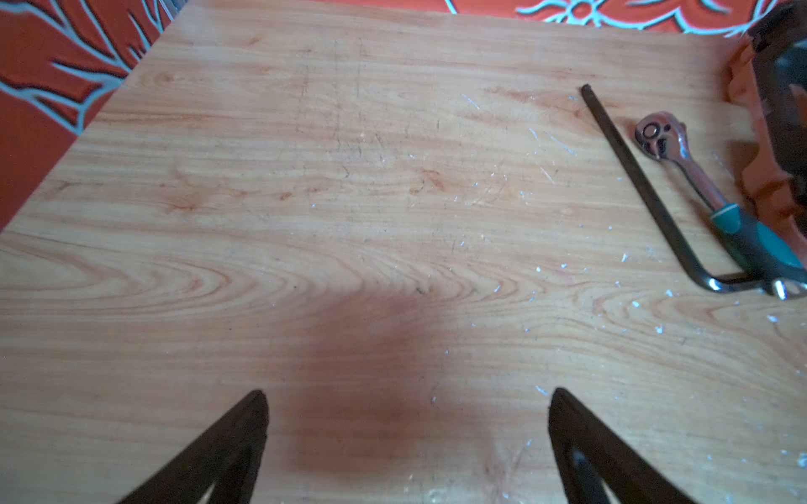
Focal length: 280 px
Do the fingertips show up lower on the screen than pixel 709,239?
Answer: Yes.
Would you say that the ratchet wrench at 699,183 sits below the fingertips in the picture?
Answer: No.
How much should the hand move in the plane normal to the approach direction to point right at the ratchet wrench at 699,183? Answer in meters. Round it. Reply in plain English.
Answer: In the gripper frame, pointing the fingers straight at the ratchet wrench at 699,183 calls for a shift of 0.22 m to the right and 0.03 m up.
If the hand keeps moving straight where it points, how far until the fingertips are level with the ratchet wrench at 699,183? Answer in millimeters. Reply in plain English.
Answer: The forward offset of the ratchet wrench at 699,183 from the gripper's fingertips along the approach axis is 146 mm.
